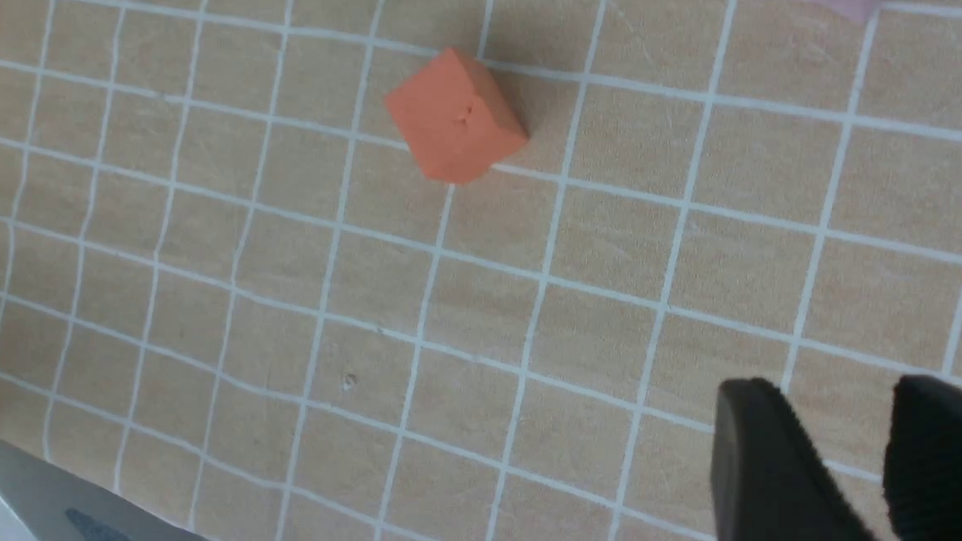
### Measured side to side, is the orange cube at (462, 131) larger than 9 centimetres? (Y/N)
N

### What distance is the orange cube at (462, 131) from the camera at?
27.9 centimetres

